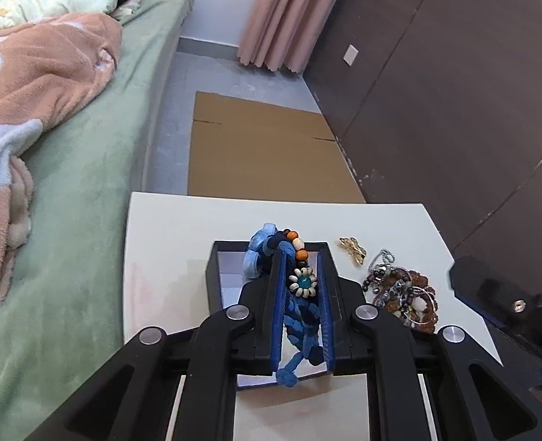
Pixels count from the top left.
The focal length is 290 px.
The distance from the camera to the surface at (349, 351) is 6.9cm.
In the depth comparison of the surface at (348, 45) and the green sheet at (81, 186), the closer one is the green sheet at (81, 186).
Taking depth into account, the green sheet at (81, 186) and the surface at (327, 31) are 165.2cm apart.
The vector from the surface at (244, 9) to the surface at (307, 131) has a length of 84.1cm.
